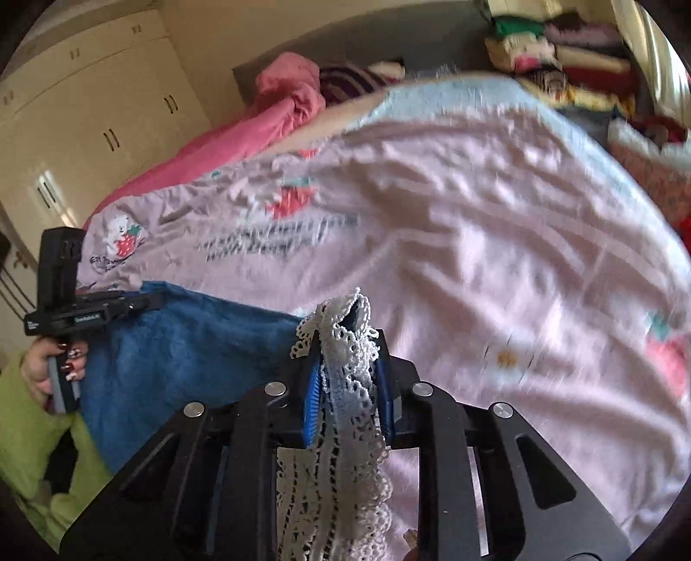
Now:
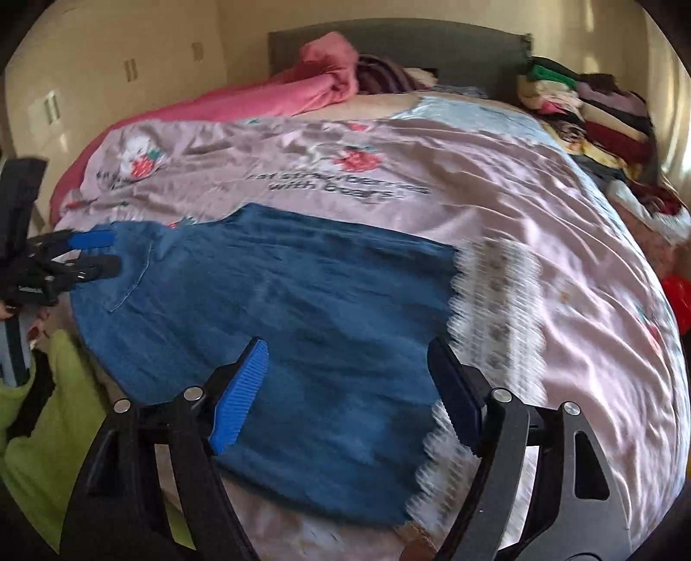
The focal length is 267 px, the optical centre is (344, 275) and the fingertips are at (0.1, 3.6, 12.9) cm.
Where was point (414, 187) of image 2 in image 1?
[340, 222]
